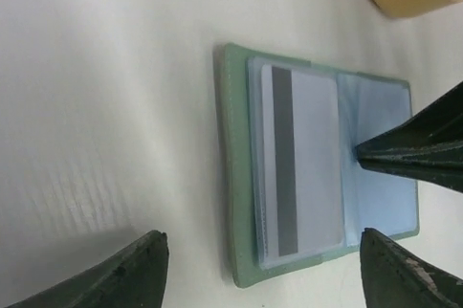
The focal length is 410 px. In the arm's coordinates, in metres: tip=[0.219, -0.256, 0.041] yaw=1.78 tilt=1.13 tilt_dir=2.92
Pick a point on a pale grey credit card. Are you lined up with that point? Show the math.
Pale grey credit card: pixel (304, 231)
Where the gripper would land if lowered straight down: (211, 236)
Offset right in the image ~ 0.049 m
Offset up in the image ~ 0.001 m
Image right, in the arm's axes = (cos(yaw), sin(yaw)) = (cos(1.78), sin(1.78)) = (-0.208, 0.978)
Image up, in the arm's axes = (-sin(yaw), cos(yaw)) = (-0.978, -0.208)
Move = offset right * image right + offset up * image up = 0.049 * (-0.208, 0.978) + 0.001 * (-0.978, -0.208) = (-0.011, 0.048) m
Goal = tip + move = (0.219, -0.256) + (-0.011, 0.048) = (0.208, -0.208) m
Distance to move = sqrt((-0.011)**2 + 0.048**2) = 0.049 m
Lined up (within 0.02 m)? 0.049 >= 0.02, so no
